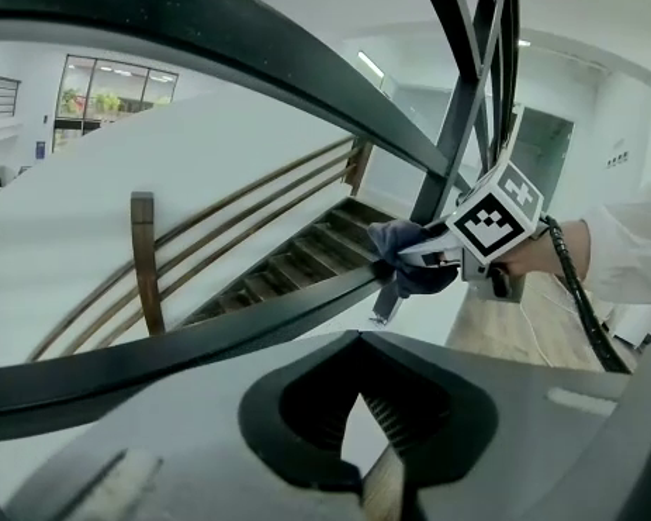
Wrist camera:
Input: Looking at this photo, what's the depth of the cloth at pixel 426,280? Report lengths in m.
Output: 0.31
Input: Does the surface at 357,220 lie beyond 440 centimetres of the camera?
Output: No
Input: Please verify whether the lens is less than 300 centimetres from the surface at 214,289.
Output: Yes
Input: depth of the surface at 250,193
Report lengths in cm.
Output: 158
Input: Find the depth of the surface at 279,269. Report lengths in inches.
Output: 72
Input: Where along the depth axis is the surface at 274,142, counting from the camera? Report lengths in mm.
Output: 1497
